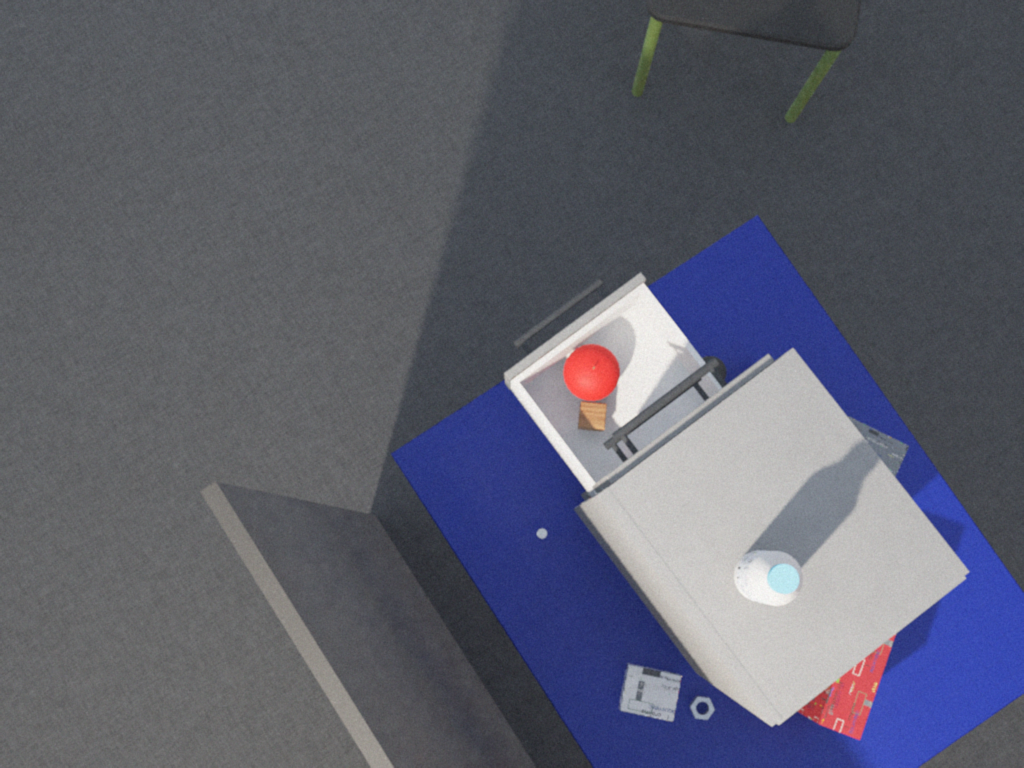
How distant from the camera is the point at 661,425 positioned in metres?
1.74

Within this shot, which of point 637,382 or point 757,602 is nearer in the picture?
point 757,602

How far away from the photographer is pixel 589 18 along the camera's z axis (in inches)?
116.25

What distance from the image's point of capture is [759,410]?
134.3 cm

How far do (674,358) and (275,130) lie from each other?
1539 mm

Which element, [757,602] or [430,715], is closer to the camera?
[757,602]

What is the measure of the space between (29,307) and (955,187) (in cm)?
225.4

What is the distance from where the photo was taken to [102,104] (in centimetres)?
292.5

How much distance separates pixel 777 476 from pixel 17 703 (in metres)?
2.10

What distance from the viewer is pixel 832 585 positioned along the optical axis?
1.32m

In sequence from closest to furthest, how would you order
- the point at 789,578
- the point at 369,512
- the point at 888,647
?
1. the point at 789,578
2. the point at 888,647
3. the point at 369,512

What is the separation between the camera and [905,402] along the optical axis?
2.82 m

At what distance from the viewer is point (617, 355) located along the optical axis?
1.75 meters

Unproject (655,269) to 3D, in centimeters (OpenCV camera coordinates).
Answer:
(34.5, -27.6, 286.8)

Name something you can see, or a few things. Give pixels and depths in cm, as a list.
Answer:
- bottle [769, 577]: 119.8 cm
- box [649, 692]: 180.4 cm

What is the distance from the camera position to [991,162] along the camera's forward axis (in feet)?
9.52

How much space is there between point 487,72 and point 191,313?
0.93 meters

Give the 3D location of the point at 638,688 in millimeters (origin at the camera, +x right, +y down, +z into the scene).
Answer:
(192, 461, 1805)
